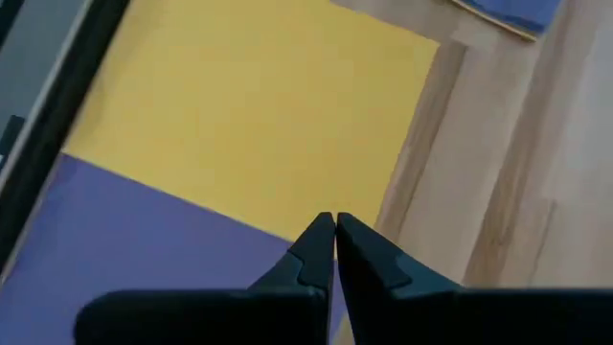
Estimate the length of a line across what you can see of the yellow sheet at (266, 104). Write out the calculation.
Real span ≈ 30.1 cm
Edges: (111, 46), (396, 153)
Span in the image = √((396 - 111)² + (153 - 46)²) = 304 px
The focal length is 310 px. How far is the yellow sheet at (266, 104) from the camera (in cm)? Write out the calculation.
Distance from the camera = focal length × real span / span in the image = 310 × 30.1 / 304 = 30.7 cm
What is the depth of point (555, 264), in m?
0.291
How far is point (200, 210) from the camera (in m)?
0.293
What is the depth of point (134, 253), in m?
0.290
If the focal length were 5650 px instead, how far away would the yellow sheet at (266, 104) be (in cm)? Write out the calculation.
Distance from the camera = focal length × real span / span in the image = 5650 × 30.1 / 304 = 559.4 cm
